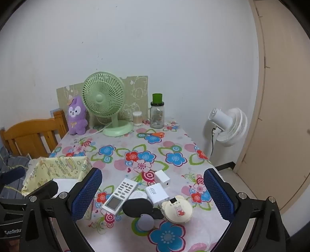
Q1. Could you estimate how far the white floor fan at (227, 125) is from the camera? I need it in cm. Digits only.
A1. 71.4

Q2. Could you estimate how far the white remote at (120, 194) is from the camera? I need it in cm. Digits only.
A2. 27.6

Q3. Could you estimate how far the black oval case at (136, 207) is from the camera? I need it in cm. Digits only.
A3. 23.8

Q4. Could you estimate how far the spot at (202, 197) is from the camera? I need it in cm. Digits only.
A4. 28.2

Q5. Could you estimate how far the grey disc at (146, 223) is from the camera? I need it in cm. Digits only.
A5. 21.5

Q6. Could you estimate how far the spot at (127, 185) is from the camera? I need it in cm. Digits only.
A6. 30.8

